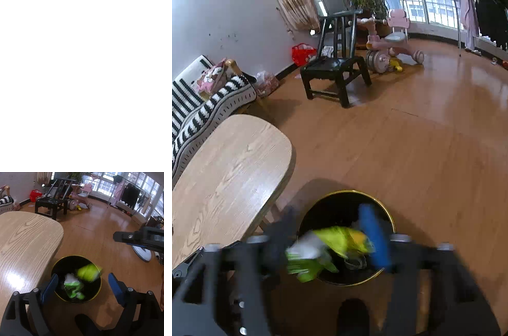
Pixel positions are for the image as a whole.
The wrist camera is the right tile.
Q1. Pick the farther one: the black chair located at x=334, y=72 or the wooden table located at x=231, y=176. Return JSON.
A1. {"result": "black chair"}

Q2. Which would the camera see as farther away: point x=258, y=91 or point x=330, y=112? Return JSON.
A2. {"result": "point x=258, y=91"}

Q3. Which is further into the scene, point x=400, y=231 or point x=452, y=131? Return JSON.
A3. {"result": "point x=452, y=131"}

